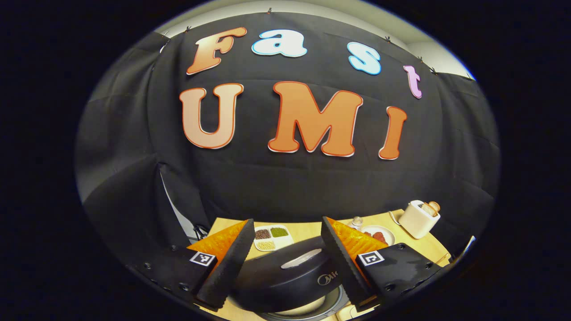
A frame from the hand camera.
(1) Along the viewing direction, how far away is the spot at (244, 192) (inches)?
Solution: It's roughly 24.6 in from the lens.
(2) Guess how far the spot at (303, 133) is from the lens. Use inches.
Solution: Roughly 20.6 in.
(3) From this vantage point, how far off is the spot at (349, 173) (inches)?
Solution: Depth: 23.8 in.
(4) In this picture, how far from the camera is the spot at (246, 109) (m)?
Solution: Somewhere near 0.487 m.
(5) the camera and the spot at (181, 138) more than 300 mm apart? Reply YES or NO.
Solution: YES
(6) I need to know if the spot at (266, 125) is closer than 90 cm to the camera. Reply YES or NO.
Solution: YES
